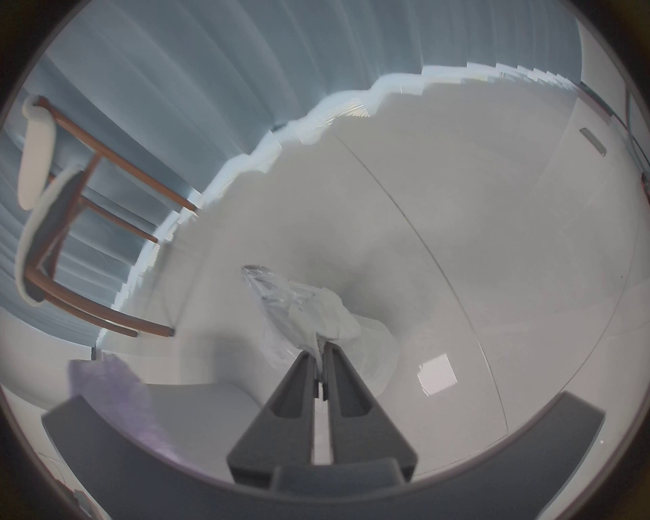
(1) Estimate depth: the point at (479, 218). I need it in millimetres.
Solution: 188 mm
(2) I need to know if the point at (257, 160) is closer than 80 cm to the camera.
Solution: Yes
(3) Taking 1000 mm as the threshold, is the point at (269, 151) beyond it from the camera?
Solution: No
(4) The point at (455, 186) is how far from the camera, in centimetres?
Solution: 21.5 cm
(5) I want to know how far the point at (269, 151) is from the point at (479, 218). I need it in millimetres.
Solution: 540 mm
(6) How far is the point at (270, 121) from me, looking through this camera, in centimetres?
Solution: 43.6 cm
